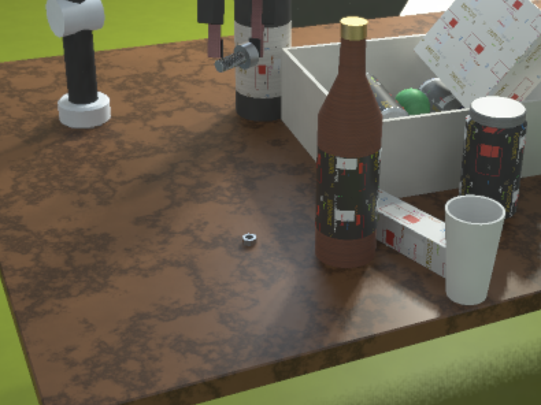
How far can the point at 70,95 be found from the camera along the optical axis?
5.117ft

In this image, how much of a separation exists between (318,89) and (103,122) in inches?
14.40

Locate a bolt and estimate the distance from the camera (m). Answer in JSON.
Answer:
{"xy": [240, 58], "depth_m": 1.188}

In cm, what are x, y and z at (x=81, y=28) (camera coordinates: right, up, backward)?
(-27.7, 25.7, -150.0)

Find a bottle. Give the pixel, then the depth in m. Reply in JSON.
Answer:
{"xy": [348, 159], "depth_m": 1.143}

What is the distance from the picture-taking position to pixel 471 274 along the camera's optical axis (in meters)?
1.118

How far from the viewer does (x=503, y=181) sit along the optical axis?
1274 mm

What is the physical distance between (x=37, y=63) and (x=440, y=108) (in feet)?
2.420

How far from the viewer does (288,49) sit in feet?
5.056

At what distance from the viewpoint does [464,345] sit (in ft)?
6.899

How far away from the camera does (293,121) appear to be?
1.540 metres

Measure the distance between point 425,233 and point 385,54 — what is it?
48.0cm

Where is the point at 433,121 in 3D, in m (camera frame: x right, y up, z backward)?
(0.219, 0.110, -1.329)

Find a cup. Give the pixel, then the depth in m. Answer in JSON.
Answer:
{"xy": [471, 246], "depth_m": 1.097}

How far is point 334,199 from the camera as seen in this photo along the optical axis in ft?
3.849

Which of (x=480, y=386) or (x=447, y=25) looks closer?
(x=447, y=25)

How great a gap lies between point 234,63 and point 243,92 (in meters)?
0.399

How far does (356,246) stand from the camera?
120.2 cm
